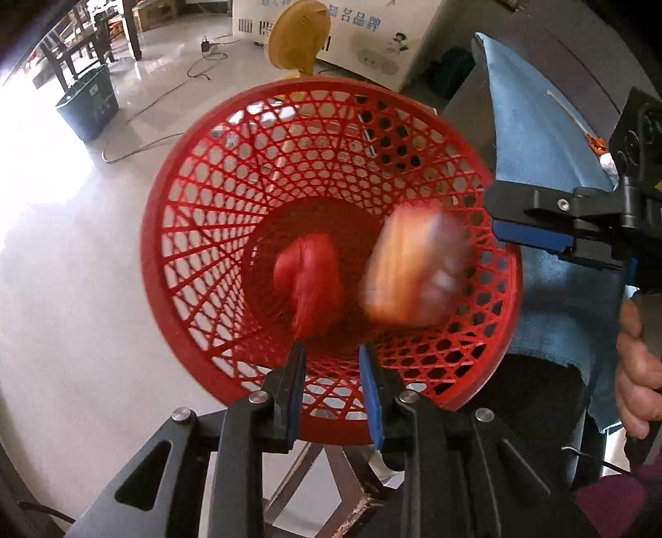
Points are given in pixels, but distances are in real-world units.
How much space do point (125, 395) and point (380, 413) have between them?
81.2cm

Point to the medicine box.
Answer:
[414, 269]

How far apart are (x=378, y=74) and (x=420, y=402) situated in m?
1.252

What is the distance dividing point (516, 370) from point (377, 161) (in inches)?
8.47

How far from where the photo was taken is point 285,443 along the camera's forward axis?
0.065m

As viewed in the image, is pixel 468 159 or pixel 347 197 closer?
pixel 468 159

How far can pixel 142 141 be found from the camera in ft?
2.252

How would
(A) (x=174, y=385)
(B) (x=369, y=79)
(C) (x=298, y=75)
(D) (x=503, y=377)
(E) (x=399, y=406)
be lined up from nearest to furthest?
1. (E) (x=399, y=406)
2. (D) (x=503, y=377)
3. (C) (x=298, y=75)
4. (A) (x=174, y=385)
5. (B) (x=369, y=79)

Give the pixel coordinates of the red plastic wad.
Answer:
(308, 286)

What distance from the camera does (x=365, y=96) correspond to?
0.530ft

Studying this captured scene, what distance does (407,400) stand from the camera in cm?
7.7

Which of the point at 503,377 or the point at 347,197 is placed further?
the point at 347,197

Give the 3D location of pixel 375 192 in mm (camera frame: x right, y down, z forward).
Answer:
(44, -91, 238)

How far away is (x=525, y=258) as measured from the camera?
0.478 feet

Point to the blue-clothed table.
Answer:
(533,140)

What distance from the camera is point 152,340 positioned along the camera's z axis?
0.570 m

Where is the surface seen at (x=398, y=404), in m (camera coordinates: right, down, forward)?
(0.023, 0.041, 0.077)

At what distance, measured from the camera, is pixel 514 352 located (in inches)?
5.74

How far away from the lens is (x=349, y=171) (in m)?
0.235

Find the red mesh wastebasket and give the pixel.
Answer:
(185, 232)

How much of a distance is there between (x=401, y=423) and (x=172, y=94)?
139.6 centimetres
